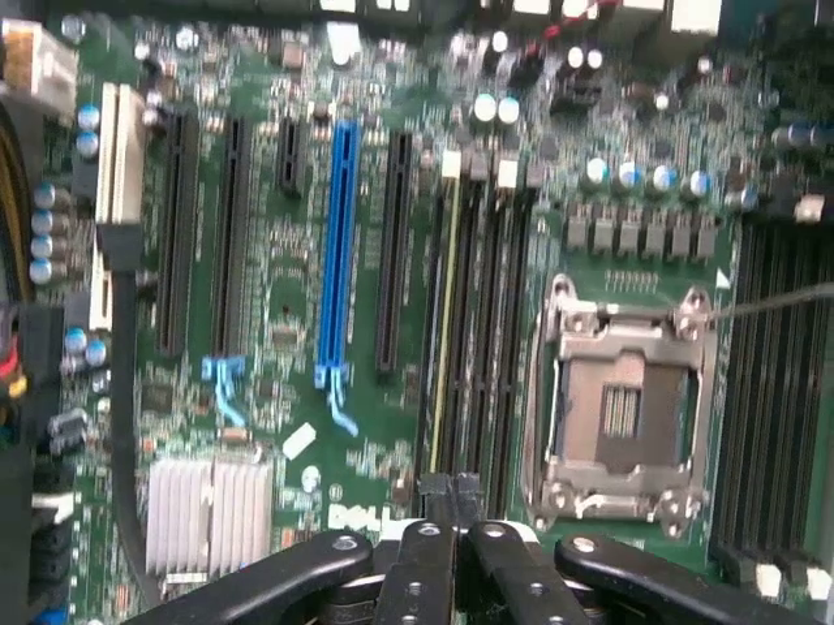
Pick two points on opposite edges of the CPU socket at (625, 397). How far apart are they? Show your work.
Real size ≈ 8.5 cm
Edges: (619, 518), (631, 306)
Apparent size = √((631 - 619)² + (518 - 306)²) = 212 px
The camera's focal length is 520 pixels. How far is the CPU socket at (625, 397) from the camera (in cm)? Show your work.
Distance from the camera = focal length × real size / apparent size = 520 × 8.5 / 212 = 20.8 cm
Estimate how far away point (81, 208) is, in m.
0.194
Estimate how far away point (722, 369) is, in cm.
20.9
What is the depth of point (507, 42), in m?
0.198
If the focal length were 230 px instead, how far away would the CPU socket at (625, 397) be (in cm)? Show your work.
Distance from the camera = focal length × real size / apparent size = 230 × 8.5 / 212 = 9.2 cm
